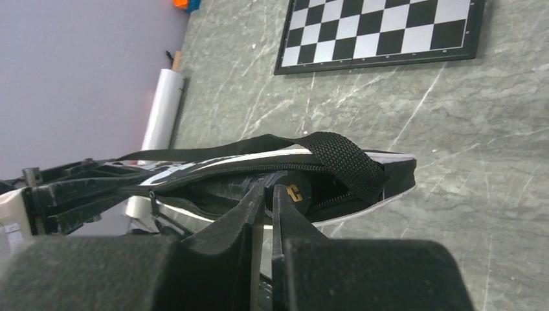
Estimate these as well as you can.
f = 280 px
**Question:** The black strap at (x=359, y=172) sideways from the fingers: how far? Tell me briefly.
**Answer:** It comes to 1.8 in right.

